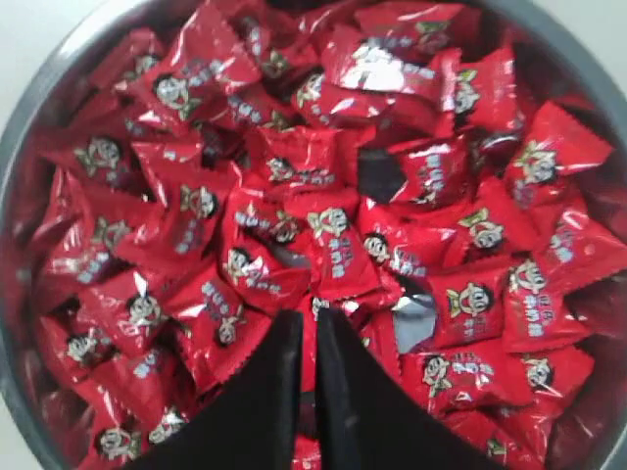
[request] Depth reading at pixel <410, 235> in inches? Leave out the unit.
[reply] 6.9
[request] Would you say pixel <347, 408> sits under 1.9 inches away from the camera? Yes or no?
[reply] no
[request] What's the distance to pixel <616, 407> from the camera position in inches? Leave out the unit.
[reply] 6.1
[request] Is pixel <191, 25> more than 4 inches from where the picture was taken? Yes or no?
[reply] yes
